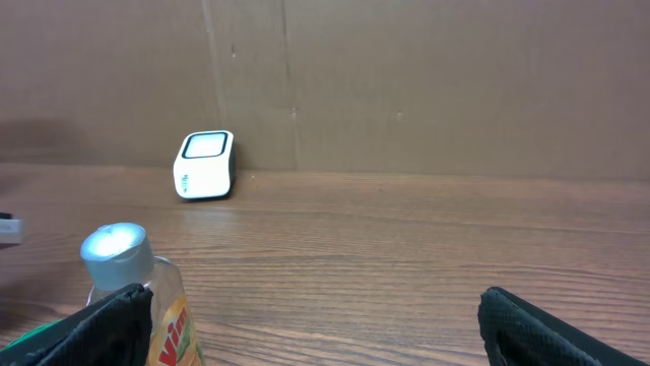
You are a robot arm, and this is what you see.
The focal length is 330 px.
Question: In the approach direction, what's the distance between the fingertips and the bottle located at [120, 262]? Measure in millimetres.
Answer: 63 millimetres

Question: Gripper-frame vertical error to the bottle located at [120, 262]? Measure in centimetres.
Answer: down 3.7 centimetres

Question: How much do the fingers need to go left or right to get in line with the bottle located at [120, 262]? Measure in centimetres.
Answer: left 10.4 centimetres

